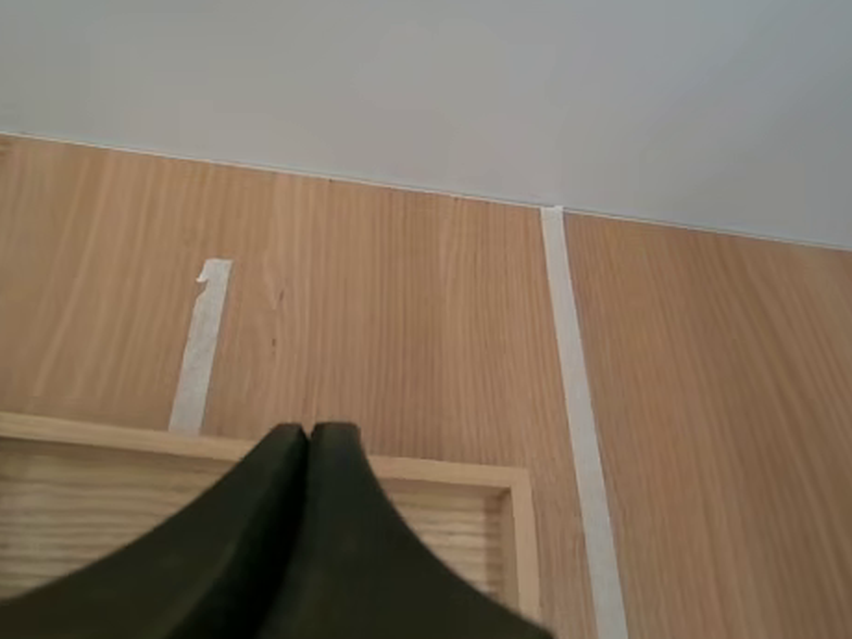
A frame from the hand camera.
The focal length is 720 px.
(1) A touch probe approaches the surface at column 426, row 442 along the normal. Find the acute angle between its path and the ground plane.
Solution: ~90 deg
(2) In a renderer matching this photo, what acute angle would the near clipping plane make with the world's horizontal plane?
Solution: ~34 deg
